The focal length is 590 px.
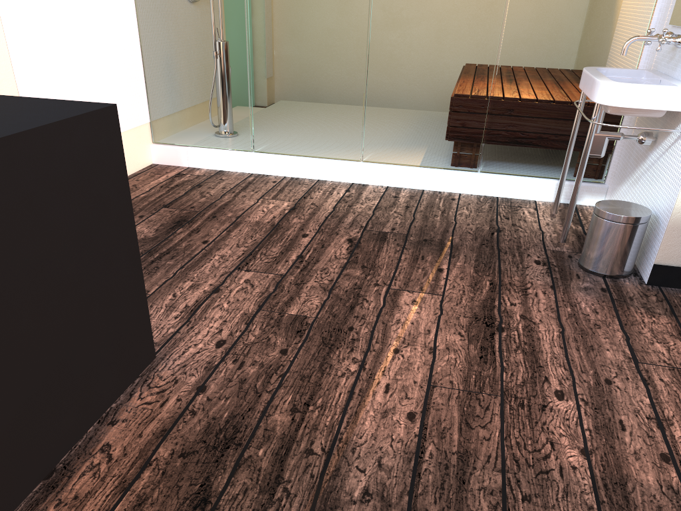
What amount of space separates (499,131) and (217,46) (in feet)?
5.52

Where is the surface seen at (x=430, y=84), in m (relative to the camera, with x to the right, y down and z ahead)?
(0.49, -1.06, 3.23)

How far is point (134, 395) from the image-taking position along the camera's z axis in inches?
65.7

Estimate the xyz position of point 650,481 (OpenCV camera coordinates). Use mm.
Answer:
(761, 496, 1446)

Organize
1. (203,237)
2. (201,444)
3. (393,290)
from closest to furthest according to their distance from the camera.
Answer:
(201,444), (393,290), (203,237)

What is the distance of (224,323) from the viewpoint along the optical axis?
6.68 feet

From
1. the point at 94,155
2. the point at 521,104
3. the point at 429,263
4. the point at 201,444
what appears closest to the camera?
the point at 94,155

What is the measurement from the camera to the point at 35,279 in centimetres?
124

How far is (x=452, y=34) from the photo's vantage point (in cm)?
310

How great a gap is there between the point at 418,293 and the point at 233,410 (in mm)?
940

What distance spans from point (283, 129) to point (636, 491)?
108 inches

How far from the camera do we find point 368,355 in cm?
189

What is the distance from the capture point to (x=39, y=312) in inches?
50.1

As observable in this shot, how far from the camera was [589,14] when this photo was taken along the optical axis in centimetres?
292

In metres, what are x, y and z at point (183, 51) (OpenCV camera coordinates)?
(-0.92, -1.33, 3.45)

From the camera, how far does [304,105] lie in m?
3.44

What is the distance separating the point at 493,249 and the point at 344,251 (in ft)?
2.24

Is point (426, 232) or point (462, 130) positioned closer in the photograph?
point (426, 232)

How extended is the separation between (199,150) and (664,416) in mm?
2959

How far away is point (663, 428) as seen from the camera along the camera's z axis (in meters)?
1.62

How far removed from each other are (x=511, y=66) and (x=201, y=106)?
181 centimetres

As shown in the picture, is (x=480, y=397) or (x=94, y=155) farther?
(x=480, y=397)
